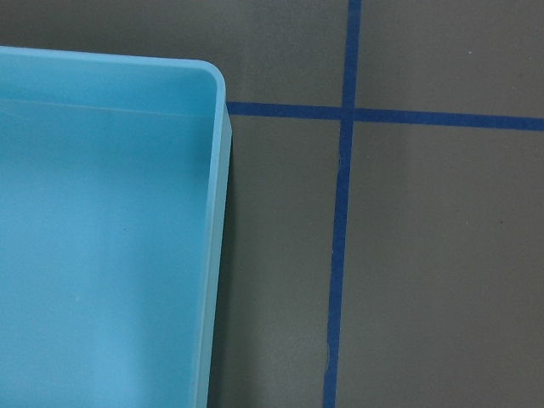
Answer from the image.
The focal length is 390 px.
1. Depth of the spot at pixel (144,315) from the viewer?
12.5 inches
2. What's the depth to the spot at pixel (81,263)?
12.6 inches
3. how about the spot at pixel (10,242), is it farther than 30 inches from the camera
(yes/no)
no
